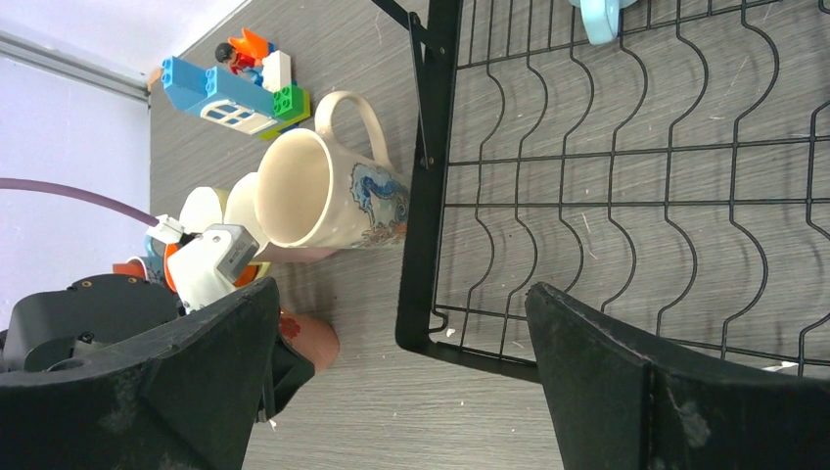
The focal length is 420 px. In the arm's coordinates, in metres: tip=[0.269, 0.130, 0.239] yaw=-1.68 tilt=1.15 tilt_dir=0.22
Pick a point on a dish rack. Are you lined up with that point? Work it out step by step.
Dish rack: at (621, 173)
Where the gripper would land, going straight down: (573, 302)
Offset right in the image ≈ 0.043 m
Offset up in the image ≈ 0.096 m
Image right, in the arm's axes = (cos(yaw), sin(yaw)) = (cos(-1.68), sin(-1.68)) = (-0.109, -0.994)
Image up, in the arm's axes = (-sin(yaw), cos(yaw)) = (0.994, -0.109)
Move = offset right × image right + offset up × image up = 0.043 × (-0.109, -0.994) + 0.096 × (0.994, -0.109) = (0.091, -0.053) m
New position = tip + move = (0.269, 0.130) + (0.091, -0.053) = (0.360, 0.077) m
Length of the move = √(0.091² + (-0.053)²) = 0.105 m
Lined up (within 0.02 m)? 0.105 ≥ 0.02, so no
